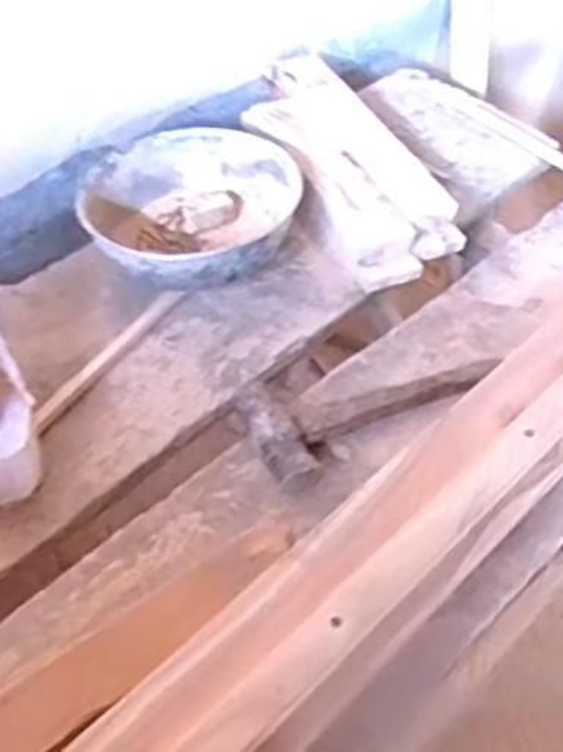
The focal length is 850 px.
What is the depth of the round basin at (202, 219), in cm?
110.5
